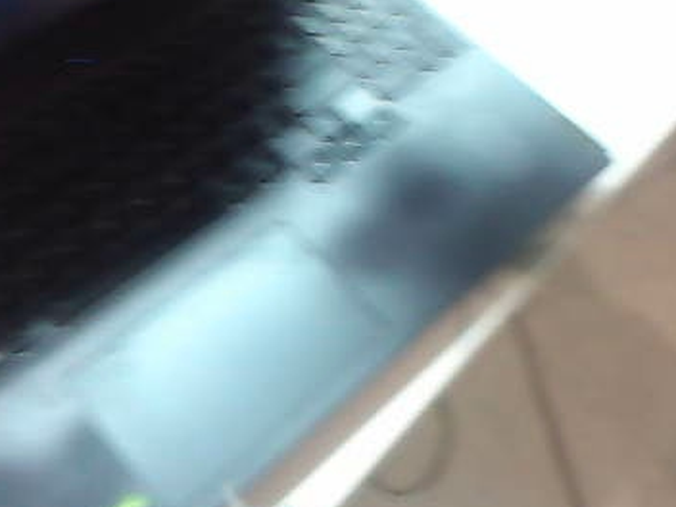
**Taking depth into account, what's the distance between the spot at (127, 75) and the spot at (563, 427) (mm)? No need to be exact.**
910 millimeters.

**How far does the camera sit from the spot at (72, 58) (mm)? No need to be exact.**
459 millimeters.

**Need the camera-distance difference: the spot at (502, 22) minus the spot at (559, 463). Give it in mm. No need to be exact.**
-654 millimeters.

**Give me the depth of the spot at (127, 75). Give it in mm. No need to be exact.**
457 millimeters.

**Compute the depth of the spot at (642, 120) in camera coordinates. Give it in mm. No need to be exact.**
486 millimeters.

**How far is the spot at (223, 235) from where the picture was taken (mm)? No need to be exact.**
418 millimeters.

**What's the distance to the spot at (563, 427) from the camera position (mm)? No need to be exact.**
1194 millimeters.

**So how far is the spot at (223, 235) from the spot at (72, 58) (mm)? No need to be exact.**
131 millimeters.

